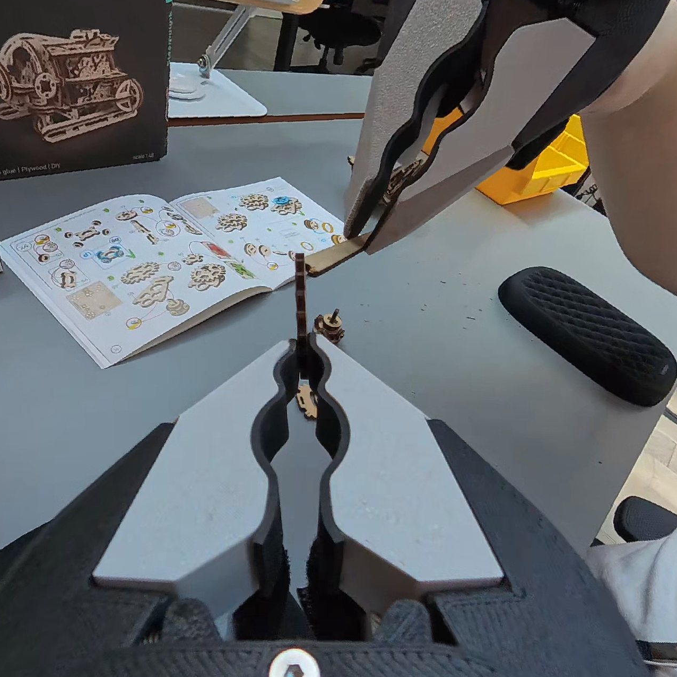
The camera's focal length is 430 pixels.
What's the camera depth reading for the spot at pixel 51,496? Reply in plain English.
Depth: 0.195 metres.

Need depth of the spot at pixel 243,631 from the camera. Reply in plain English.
Its depth is about 0.167 metres.

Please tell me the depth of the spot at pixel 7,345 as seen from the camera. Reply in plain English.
It's 0.245 metres away.

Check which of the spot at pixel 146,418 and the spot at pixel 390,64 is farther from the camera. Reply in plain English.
The spot at pixel 146,418 is the farther one.

